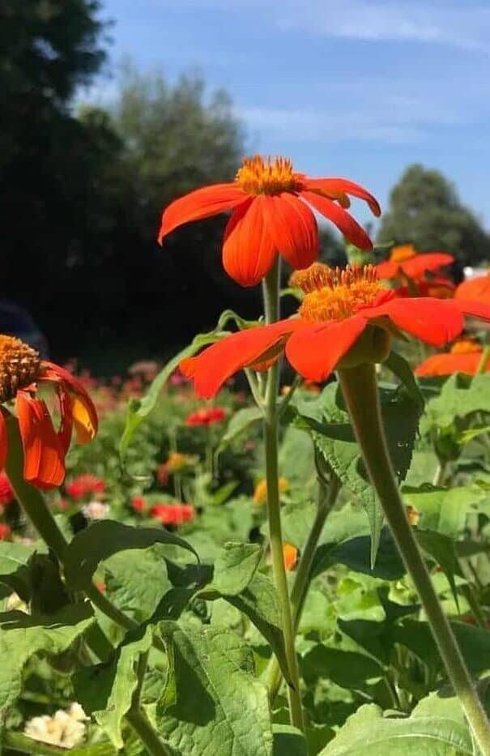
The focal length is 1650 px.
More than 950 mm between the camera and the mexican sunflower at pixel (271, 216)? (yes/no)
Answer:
no
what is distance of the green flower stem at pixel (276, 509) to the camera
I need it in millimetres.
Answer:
586
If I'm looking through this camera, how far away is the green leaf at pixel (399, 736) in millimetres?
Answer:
488
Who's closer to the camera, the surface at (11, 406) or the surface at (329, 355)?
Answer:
surface at (329, 355)
